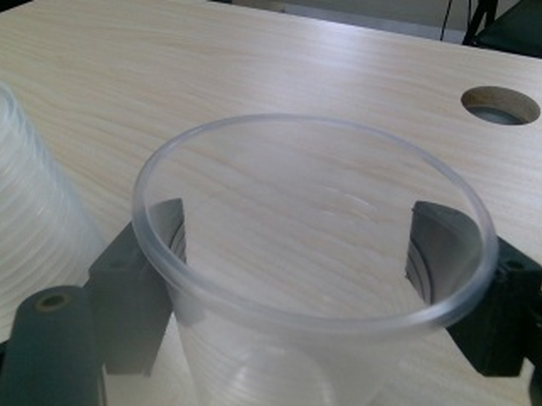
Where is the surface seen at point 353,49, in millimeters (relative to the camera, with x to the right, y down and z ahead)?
(73, -137, 329)

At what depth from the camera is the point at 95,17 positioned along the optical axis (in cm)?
41.6

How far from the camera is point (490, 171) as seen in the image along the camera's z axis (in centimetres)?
21.4

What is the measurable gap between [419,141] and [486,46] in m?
0.800

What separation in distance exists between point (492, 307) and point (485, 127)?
0.679ft

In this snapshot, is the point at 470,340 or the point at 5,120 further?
the point at 5,120

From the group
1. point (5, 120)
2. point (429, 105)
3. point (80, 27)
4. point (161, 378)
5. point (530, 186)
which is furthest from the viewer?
point (80, 27)

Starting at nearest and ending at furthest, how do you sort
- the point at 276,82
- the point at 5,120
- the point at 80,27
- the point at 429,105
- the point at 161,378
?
the point at 5,120, the point at 161,378, the point at 429,105, the point at 276,82, the point at 80,27

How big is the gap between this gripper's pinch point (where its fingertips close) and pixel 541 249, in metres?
0.137

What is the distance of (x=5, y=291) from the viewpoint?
116 mm

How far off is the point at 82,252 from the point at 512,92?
30.3 centimetres

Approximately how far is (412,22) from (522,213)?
1.423m

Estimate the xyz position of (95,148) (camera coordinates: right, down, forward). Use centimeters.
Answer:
(-11.8, -3.7, 24.6)

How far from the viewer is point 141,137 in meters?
0.251

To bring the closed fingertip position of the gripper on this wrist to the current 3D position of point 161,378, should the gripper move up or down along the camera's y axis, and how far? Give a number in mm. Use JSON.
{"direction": "down", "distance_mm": 60}

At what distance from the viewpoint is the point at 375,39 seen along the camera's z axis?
1.121 feet

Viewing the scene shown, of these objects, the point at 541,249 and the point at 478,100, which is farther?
the point at 478,100

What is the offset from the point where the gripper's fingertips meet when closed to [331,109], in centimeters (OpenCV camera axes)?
(3.6, -7.4, 15.3)

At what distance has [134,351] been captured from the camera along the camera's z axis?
0.247 feet

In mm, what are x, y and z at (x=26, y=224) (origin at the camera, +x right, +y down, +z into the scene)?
(-77, 7, 114)

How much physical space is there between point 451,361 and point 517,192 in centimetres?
11.2

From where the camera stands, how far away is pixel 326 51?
0.328m

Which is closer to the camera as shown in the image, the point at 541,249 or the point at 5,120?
the point at 5,120

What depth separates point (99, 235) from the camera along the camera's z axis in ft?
0.526

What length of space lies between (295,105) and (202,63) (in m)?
0.108

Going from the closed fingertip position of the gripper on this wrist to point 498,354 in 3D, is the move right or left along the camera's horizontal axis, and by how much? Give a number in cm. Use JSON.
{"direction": "right", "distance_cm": 4.0}

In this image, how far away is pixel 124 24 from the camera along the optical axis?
0.398 m
